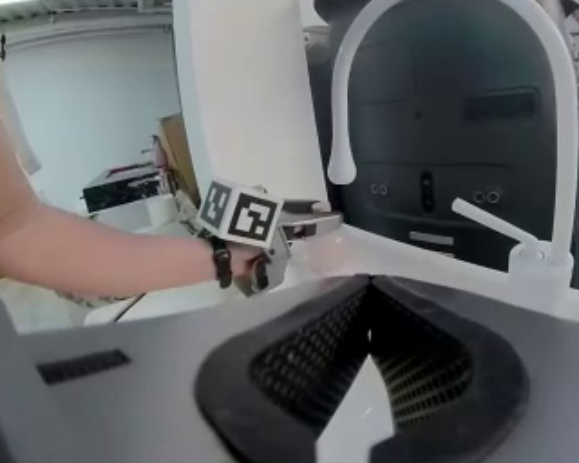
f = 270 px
point (529, 328) range from camera - 2.4 inches
point (163, 165) farther than point (176, 129) by - 12.9 inches
foreground pick, point (324, 113) vs point (216, 322) - point (216, 322)
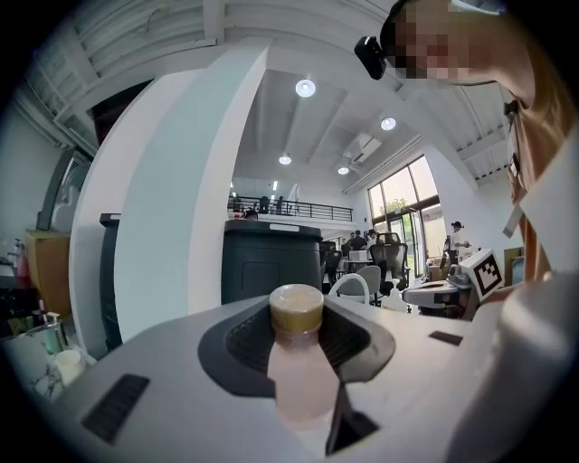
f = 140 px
point (203, 276) range from camera - 10.7 inches
point (299, 192) farther than point (373, 259) by - 159.8 inches
foreground pick, point (234, 127) vs point (255, 170) - point (234, 127)
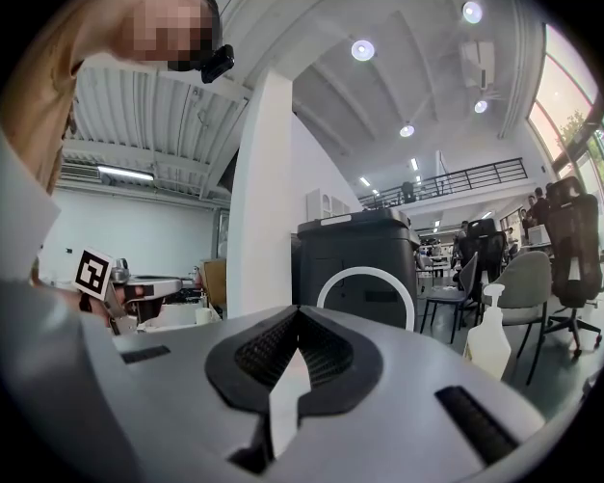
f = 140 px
point (425, 149) range from camera - 135.3 inches
point (365, 166) farther than point (314, 213) by - 108.9 inches
foreground pick, point (382, 126) vs point (312, 321) - point (312, 321)
